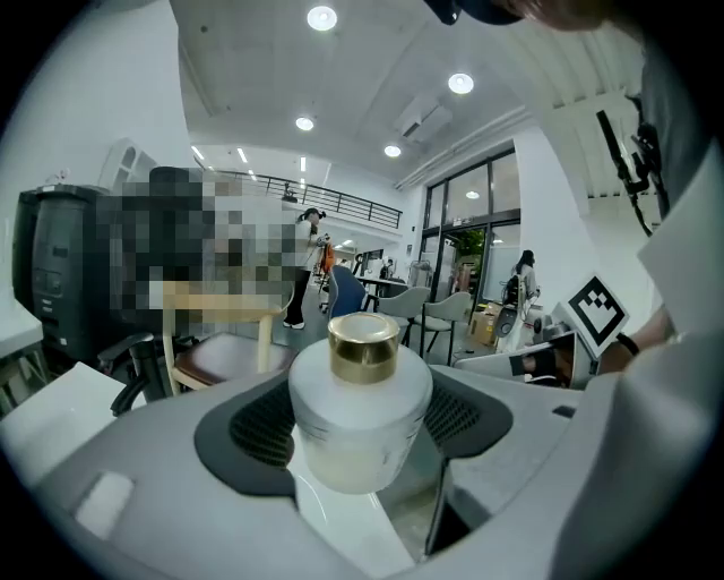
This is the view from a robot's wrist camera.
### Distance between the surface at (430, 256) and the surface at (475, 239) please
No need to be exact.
1.5 m

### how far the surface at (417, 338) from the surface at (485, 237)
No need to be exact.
3.3 m

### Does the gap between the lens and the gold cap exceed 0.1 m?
no

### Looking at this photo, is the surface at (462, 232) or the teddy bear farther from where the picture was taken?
not found

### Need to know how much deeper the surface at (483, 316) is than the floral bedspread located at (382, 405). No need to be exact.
not in frame

